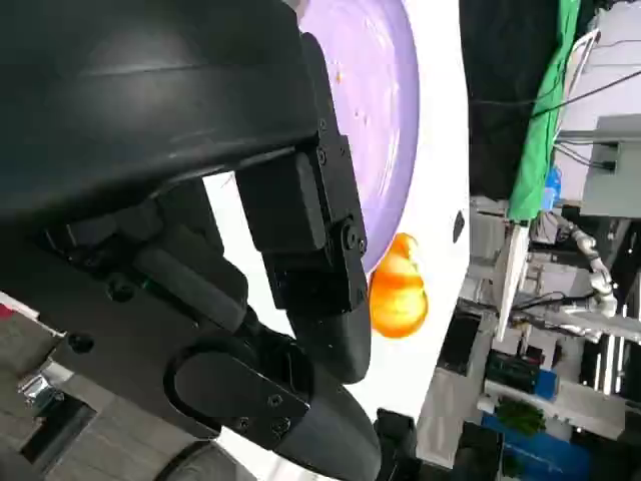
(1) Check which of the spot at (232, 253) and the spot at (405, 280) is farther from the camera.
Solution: The spot at (405, 280).
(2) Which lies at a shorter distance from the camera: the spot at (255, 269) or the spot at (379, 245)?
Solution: The spot at (255, 269).
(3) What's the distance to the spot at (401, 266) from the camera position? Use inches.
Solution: 14.4 in.
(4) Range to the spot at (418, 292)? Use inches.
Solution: 14.5 in.
